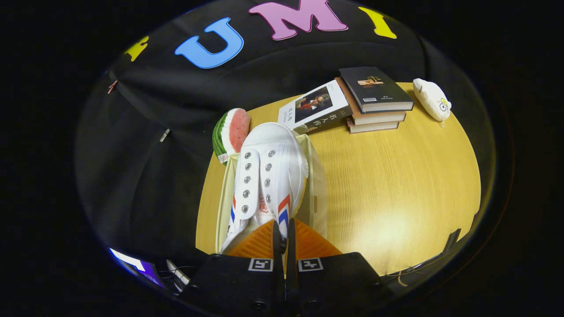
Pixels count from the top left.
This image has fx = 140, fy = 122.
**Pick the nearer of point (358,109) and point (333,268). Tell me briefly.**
Point (333,268) is closest.

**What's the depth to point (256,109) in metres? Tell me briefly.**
0.711 m, roughly.

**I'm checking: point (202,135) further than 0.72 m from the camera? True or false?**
true

